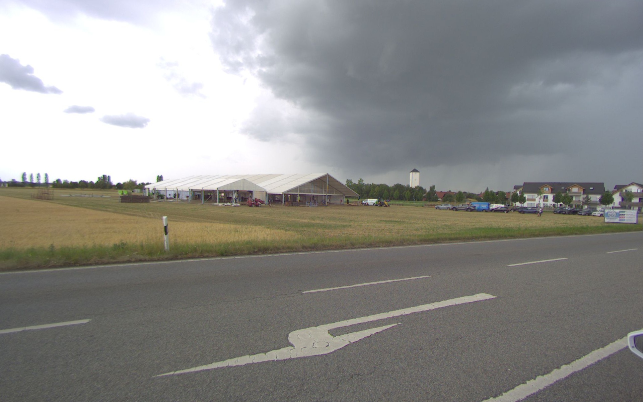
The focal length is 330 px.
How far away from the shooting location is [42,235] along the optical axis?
12.0 m

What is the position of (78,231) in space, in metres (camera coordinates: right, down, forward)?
(-9.72, 1.08, 13.08)

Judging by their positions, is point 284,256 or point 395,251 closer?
point 284,256

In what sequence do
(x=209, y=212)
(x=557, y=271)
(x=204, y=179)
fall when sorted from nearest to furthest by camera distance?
(x=557, y=271) → (x=209, y=212) → (x=204, y=179)

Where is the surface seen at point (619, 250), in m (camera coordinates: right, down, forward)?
(10.12, 1.55, 11.28)

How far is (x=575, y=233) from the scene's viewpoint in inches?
704

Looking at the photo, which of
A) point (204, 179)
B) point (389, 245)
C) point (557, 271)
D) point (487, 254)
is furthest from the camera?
point (204, 179)

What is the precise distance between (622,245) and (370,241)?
9.93 m

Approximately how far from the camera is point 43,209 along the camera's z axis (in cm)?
2595

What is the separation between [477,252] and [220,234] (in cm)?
984

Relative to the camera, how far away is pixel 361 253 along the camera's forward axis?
9.71 metres

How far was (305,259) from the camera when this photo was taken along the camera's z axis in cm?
852

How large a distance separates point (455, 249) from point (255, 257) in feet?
21.2

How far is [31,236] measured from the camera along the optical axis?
11559 millimetres

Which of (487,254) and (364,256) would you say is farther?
(487,254)

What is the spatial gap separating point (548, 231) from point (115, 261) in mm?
20979

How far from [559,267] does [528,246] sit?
13.5 feet

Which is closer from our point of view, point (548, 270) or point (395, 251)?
point (548, 270)

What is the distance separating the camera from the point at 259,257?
8.54 m

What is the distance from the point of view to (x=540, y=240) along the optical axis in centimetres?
1419

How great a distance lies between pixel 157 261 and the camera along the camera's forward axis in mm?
7720

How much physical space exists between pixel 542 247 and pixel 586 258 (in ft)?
7.01

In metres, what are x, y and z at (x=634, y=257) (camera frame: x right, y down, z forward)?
(9.33, 1.56, 9.91)
